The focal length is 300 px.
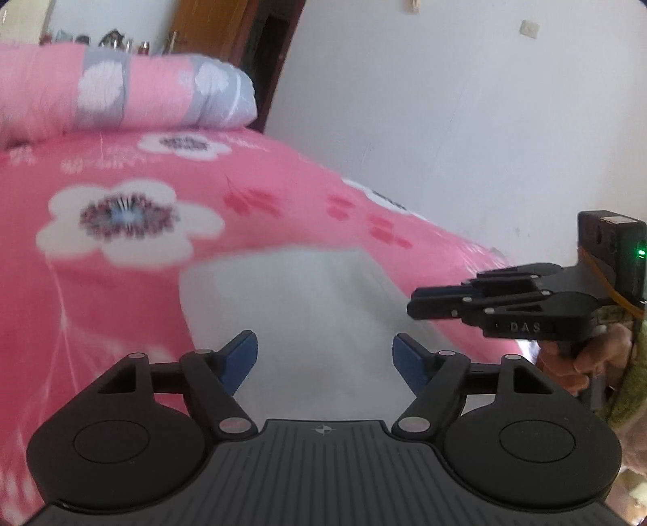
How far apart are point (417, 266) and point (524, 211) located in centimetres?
99.7

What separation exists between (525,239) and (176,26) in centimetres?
245.3

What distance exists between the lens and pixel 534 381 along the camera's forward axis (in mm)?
73

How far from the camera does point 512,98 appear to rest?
0.974 meters

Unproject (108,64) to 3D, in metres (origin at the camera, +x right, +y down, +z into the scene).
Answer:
(-0.478, -0.443, 0.423)

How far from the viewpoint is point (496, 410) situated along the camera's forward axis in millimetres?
62

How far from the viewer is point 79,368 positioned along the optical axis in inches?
5.62

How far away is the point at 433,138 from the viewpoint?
1.266 m

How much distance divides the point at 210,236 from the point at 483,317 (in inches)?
11.71

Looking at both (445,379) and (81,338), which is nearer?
(445,379)

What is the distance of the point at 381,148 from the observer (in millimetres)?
1456

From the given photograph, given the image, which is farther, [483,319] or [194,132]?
[194,132]

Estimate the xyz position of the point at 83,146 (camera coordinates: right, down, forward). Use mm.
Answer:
(-504, -248, 441)

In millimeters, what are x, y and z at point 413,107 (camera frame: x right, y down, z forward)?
(431, -767, 1282)

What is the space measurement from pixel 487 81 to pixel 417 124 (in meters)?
0.420

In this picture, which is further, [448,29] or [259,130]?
[259,130]

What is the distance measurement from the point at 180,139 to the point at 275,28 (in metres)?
2.485

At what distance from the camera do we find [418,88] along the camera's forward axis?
1241 millimetres

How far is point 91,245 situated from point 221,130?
0.702 m

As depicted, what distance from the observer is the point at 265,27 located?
7.455ft

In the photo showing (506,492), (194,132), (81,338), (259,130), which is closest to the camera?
(506,492)

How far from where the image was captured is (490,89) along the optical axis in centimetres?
102.4

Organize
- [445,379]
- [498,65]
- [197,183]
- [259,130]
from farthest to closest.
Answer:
1. [259,130]
2. [498,65]
3. [197,183]
4. [445,379]
